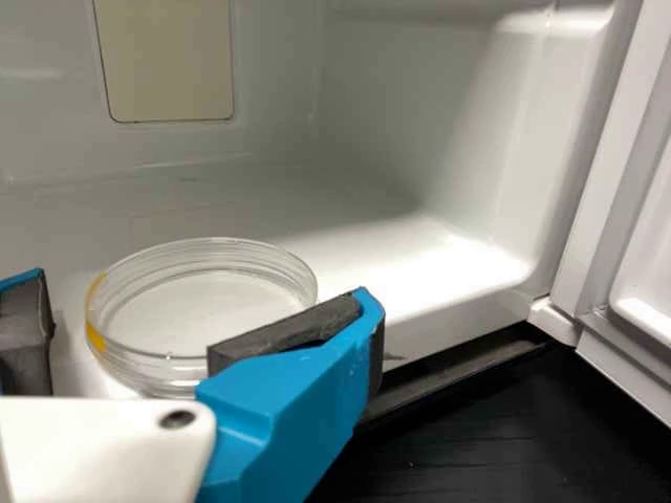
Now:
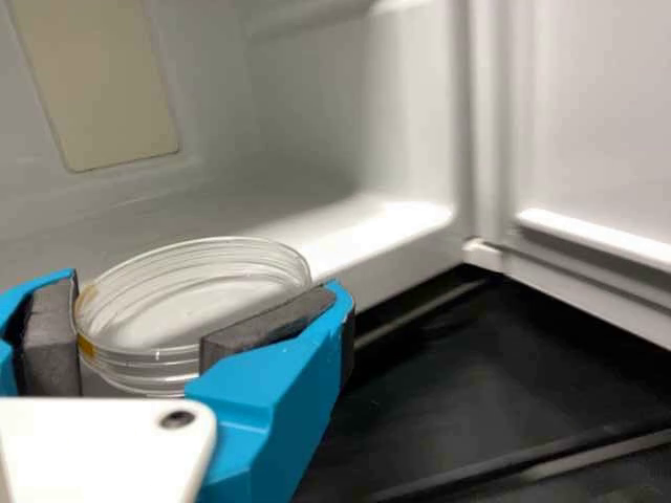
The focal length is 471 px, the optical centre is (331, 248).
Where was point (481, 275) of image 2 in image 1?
[543, 338]
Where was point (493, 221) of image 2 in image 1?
[576, 292]
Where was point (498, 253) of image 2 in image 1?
[569, 324]
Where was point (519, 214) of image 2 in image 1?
[618, 300]
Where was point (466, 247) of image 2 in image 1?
[533, 307]
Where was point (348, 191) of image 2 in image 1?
[408, 207]
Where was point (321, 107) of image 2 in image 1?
[399, 111]
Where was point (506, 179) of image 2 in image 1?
[609, 257]
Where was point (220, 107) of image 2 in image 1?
[283, 80]
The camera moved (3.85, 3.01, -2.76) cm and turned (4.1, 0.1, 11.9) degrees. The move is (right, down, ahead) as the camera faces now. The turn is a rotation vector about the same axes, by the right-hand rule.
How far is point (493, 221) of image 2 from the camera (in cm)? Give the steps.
Match in image 1: (576, 292)
Lens distortion: small
Corrected for the turn = (576, 292) rotated by (-4.1, -0.1, -11.9) degrees = (584, 274)
Disparity in x = 584 - 493 = 91 px
Pixels from centre = 584 - 331 = 253 px
Depth = (focal length · move right - pixels from centre · move ahead) / disparity = (471 · 3.85 - 253 · (-2.76)) / 91 = (1813.35 - (-698.28)) / 91 = 2511.63 / 91 = 27.6 cm
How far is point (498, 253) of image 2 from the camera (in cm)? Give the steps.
Match in image 1: (569, 324)
Lens distortion: small
Corrected for the turn = (569, 324) rotated by (-4.1, -0.1, -11.9) degrees = (585, 307)
Disparity in x = 585 - 498 = 87 px
Pixels from centre = 585 - 331 = 254 px
Depth = (focal length · move right - pixels from centre · move ahead) / disparity = (471 · 3.85 - 254 · (-2.76)) / 87 = (1813.35 - (-701.04)) / 87 = 2514.39 / 87 = 28.9 cm
